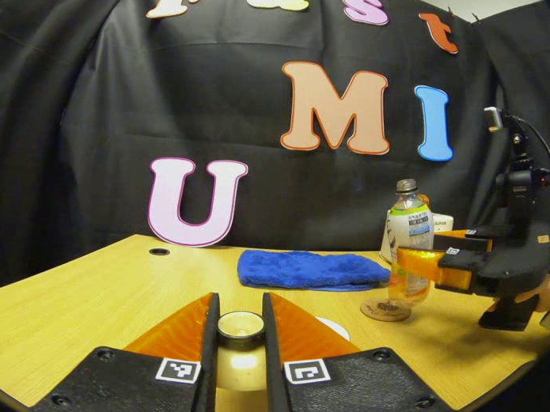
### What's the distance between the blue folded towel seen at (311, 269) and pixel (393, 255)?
My estimate is 24 cm.

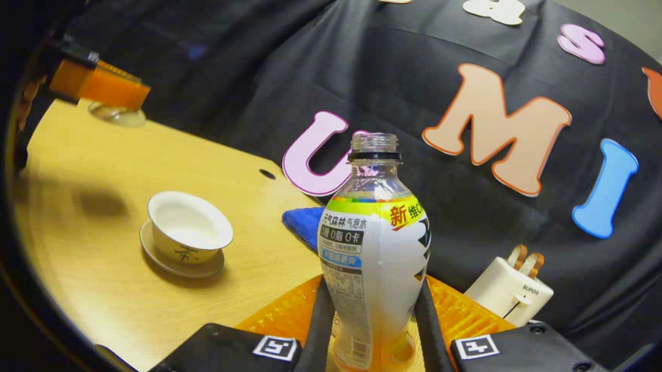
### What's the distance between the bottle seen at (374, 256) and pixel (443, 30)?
My estimate is 94 cm.

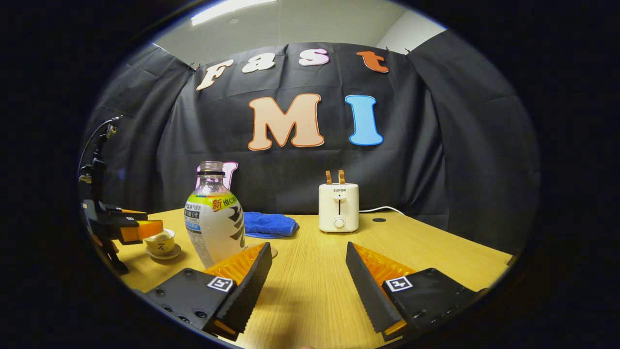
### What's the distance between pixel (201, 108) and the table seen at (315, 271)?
My estimate is 123 cm.

